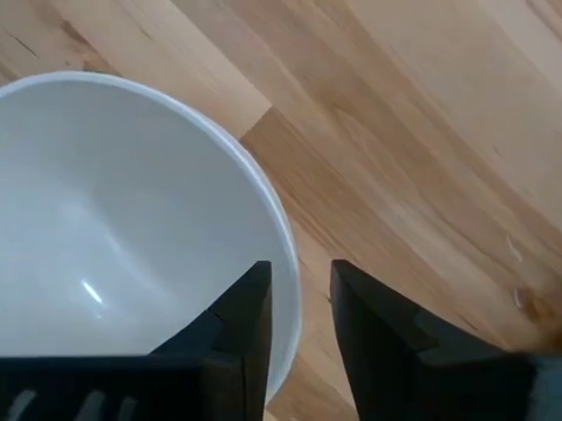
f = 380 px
1. Check whether the distance from the camera to the spot at (160, 285) is below 19 inches. (yes/no)
yes
2. Check whether the distance from the camera to the spot at (379, 375) is below 5.6 inches. (yes/no)
yes
3. Check whether the distance from the camera to the spot at (540, 228) is below 13 inches. (yes/no)
yes
4. Check whether the distance from the camera to the spot at (478, 40) is below 15 inches. (yes/no)
yes
5. Check whether the distance from the camera to the spot at (285, 83) is below 9 inches. (yes/no)
yes
6. Check whether the distance from the camera to the spot at (39, 176) is below 2.8 inches. (yes/no)
no
7. In this picture, how far from the camera is the spot at (143, 339)? Answer in inches.
approx. 7.3 inches
8. Say how far the spot at (160, 285) is from the spot at (379, 375). Answer in inches.
approx. 5.8 inches
